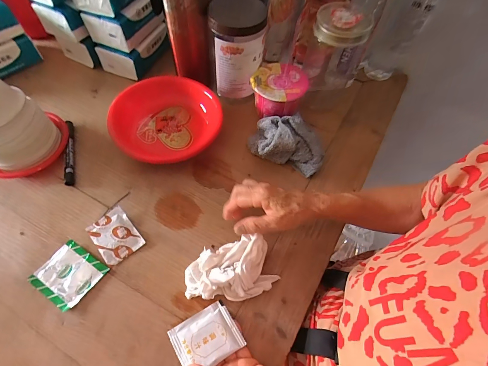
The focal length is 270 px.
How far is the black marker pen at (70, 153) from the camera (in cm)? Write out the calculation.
Edge pixels: (69, 120), (69, 185)
Real size across the line of sight ~ 11.3 cm
Size in the image = 185 - 120 = 65 px
Depth = focal length * real size / size in the image = 270 * 11.3 / 65 = 46.9 cm
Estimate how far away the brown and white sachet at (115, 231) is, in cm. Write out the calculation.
Edge pixels: (100, 217), (128, 256)
Real size across the line of sight ~ 7.2 cm
Size in the image = sqrt((128 - 100)**2 + (256 - 217)**2) = 48 px
Depth = focal length * real size / size in the image = 270 * 7.2 / 48 = 40.5 cm
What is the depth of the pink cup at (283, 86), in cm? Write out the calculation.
Edge pixels: (249, 82), (309, 82)
Real size across the line of sight ~ 11.1 cm
Size in the image = 309 - 249 = 60 px
Depth = focal length * real size / size in the image = 270 * 11.1 / 60 = 50.0 cm
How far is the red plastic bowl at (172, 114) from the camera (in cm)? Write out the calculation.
Edge pixels: (107, 119), (222, 119)
Real size across the line of sight ~ 21.3 cm
Size in the image = 222 - 107 = 115 px
Depth = focal length * real size / size in the image = 270 * 21.3 / 115 = 50.0 cm
